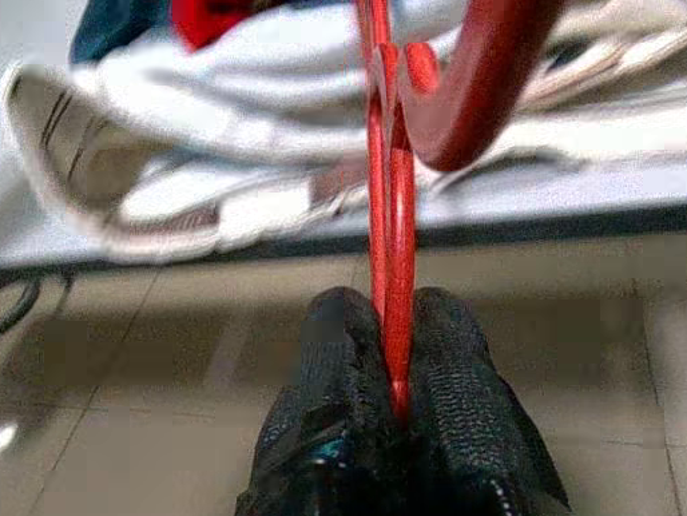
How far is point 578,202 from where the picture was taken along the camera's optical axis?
195 millimetres

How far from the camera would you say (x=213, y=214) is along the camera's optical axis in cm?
24.6

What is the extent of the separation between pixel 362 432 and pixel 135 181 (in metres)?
0.25

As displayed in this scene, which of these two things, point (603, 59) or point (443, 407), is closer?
point (443, 407)

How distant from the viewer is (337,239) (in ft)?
0.74

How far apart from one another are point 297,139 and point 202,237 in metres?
0.06

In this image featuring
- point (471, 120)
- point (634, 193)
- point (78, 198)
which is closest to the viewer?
point (471, 120)

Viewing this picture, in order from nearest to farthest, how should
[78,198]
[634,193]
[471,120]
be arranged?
[471,120] → [634,193] → [78,198]

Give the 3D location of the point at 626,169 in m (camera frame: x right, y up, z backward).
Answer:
(0.103, 0.032, -0.198)

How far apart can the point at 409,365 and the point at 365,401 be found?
0.01m

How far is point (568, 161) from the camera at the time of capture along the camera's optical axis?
204 mm

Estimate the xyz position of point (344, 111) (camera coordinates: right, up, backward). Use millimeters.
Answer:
(0, 62, -233)

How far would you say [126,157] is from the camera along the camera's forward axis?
11.41 inches

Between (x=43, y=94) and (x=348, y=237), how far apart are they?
14.6cm

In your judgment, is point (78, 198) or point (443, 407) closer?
point (443, 407)

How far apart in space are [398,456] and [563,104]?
0.20 meters

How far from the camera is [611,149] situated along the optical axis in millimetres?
199

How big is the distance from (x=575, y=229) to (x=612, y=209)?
0.048 feet

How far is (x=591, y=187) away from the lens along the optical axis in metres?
0.20

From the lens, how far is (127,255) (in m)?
0.23

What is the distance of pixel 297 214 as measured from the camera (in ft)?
0.76

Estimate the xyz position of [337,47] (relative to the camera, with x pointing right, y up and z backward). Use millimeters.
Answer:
(-3, 83, -216)

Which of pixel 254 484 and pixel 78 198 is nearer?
pixel 254 484
